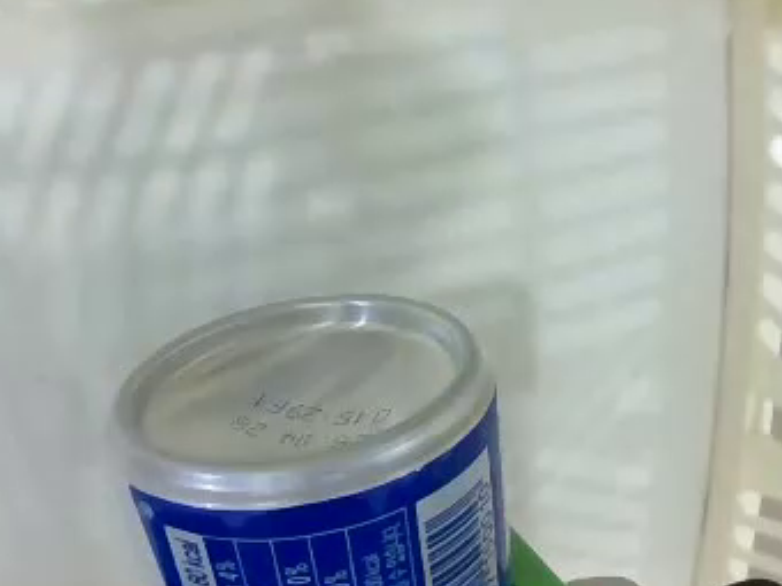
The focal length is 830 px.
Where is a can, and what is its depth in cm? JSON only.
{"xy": [309, 442], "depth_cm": 9.5}
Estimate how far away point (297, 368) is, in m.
0.111
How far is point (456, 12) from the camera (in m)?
0.181
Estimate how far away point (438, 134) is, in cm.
19.0
